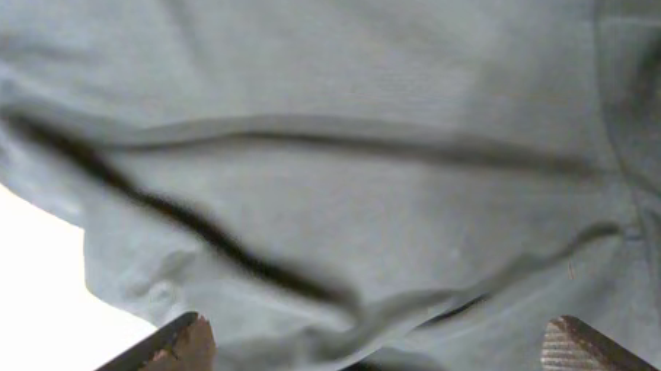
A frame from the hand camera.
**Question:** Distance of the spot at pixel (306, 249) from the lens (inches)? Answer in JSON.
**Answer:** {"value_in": 11.1}

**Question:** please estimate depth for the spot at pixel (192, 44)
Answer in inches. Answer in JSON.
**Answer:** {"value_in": 10.1}

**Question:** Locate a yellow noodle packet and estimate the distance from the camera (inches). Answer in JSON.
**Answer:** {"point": null, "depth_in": null}

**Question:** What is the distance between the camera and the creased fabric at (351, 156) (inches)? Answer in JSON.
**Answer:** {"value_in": 9.4}

